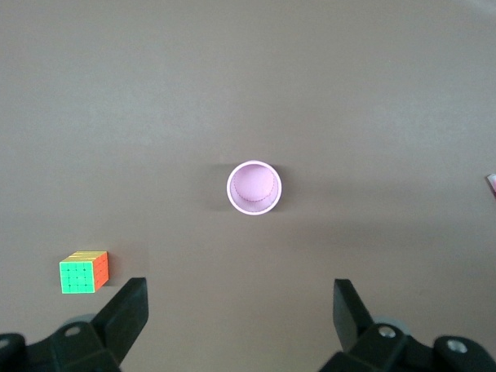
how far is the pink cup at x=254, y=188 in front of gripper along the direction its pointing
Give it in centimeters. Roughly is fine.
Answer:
around 45 cm
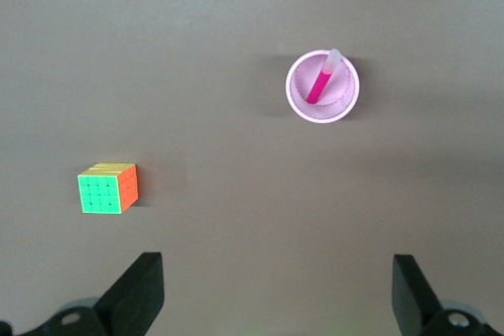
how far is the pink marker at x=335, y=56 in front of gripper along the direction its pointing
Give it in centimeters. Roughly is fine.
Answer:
around 31 cm
